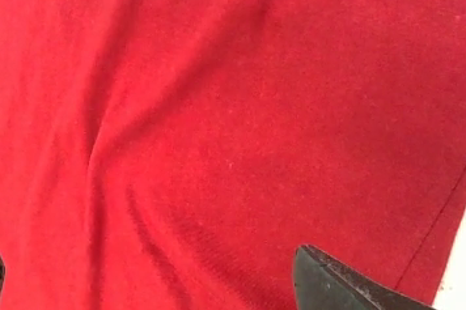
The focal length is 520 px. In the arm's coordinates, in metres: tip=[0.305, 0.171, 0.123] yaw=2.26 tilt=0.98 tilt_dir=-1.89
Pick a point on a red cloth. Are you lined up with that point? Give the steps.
Red cloth: pixel (157, 83)
Where the gripper would land if lowered straight down: (295, 214)
Offset right in the picture ~ -0.076 m
Offset up in the picture ~ 0.064 m
Picture right, in the arm's axes = (cos(yaw), sin(yaw)) = (cos(2.26), sin(2.26)) = (-0.636, 0.772)
Picture up, in the arm's axes = (-sin(yaw), cos(yaw)) = (-0.772, -0.636)
Move = offset right * picture right + offset up * picture up = -0.076 * (-0.636, 0.772) + 0.064 * (-0.772, -0.636) = (-0.001, -0.099) m
Goal = tip + move = (0.305, 0.171) + (-0.001, -0.099) = (0.304, 0.072) m
Distance to move = sqrt((-0.001)**2 + (-0.099)**2) = 0.099 m
Lined up (within 0.02 m)? 0.099 >= 0.02, so no
